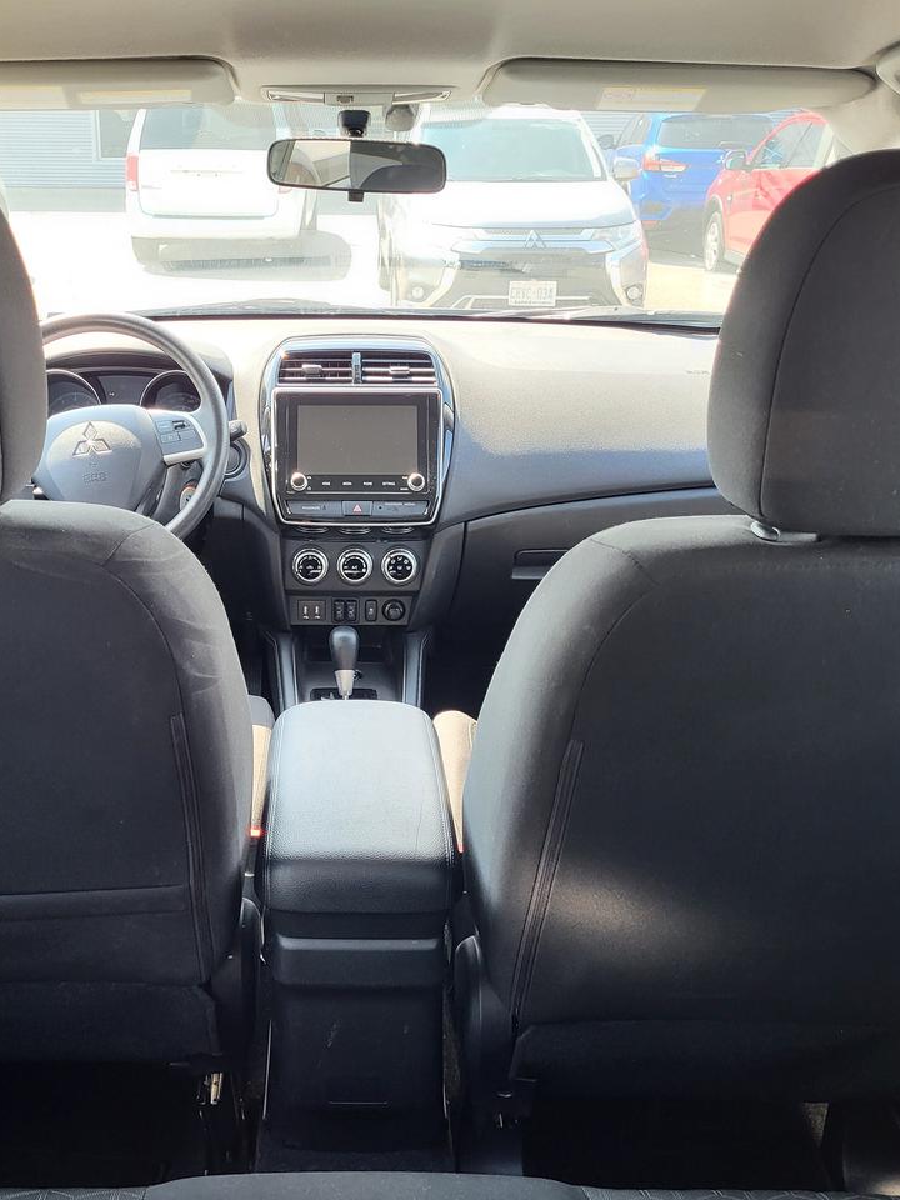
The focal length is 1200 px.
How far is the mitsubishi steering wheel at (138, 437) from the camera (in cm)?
169.9
